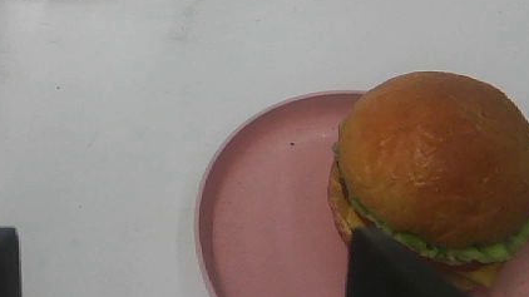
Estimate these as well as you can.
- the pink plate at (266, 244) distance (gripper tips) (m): 0.264
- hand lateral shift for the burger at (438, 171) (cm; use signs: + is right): +11.4
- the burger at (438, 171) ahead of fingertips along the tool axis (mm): 146
